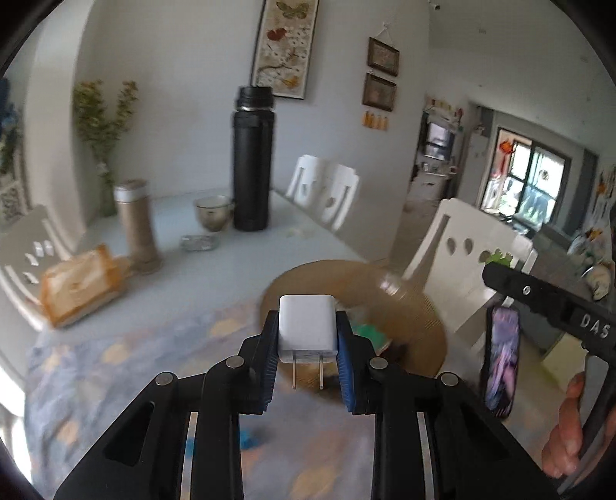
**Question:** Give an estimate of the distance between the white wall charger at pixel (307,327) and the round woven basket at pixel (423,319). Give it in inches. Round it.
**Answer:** 12in

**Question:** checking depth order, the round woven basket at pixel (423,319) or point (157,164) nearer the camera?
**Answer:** the round woven basket at pixel (423,319)

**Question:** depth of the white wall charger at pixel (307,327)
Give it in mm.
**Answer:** 106mm

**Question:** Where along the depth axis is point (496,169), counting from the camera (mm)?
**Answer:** 3689mm

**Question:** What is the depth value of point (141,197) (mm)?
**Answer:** 368mm

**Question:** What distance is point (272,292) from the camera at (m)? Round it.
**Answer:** 0.34m

